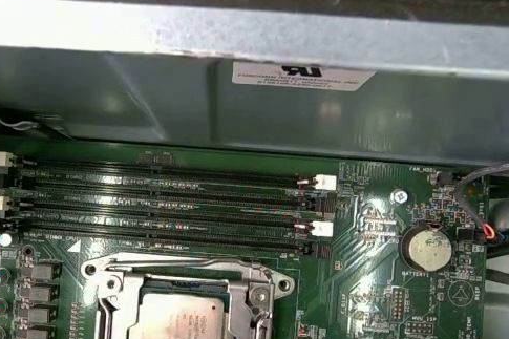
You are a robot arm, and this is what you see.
Give an estimate of the distance between the coin battery at (424, 249) and the cpu cover at (111, 295). Answer in a sentence.
Answer: The distance of the coin battery at (424, 249) from the cpu cover at (111, 295) is about 14.8 cm.
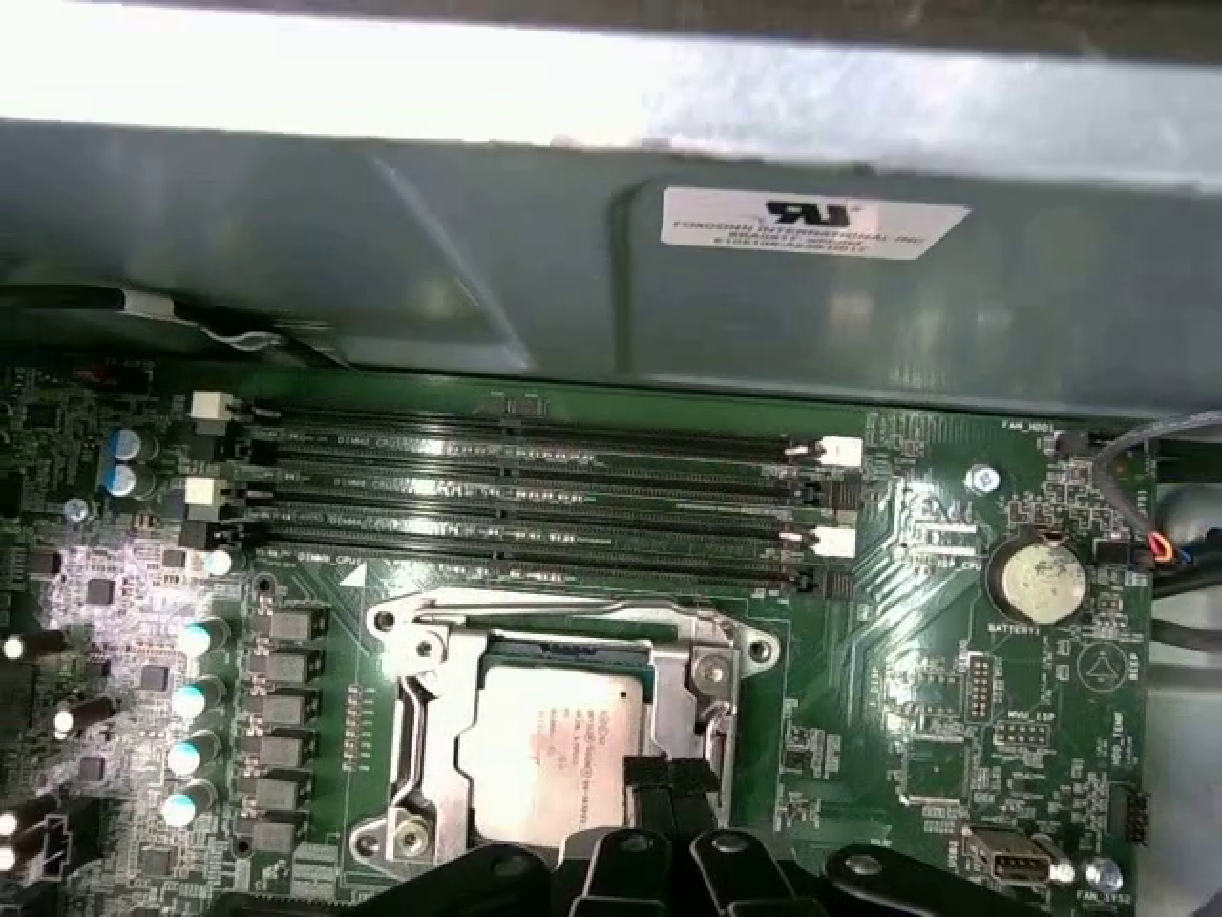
Give an estimate of the distance between the round coin battery at (1043, 577) and the green motherboard at (917, 631). Answer in a sentence.
Answer: The distance of the round coin battery at (1043, 577) from the green motherboard at (917, 631) is about 3.2 cm.
